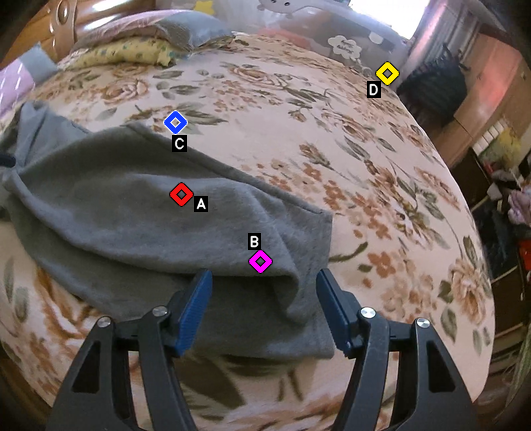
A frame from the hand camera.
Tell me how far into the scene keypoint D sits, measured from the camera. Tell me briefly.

It's 99.7 cm away.

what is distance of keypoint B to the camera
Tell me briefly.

Estimated at 14.0 cm.

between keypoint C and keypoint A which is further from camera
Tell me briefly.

The more distant is keypoint C.

